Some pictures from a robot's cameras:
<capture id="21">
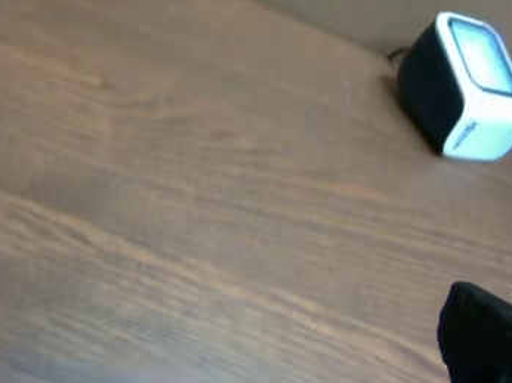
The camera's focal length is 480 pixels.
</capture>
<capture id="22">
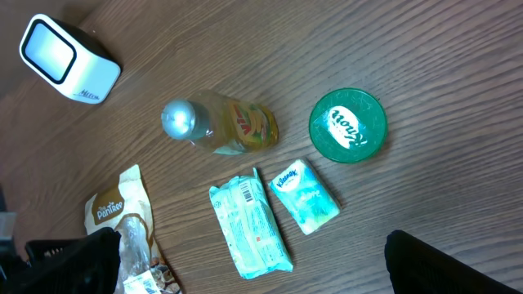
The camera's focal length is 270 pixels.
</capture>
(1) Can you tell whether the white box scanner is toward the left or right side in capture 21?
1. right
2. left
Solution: 1.
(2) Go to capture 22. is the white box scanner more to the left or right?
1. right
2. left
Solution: 2.
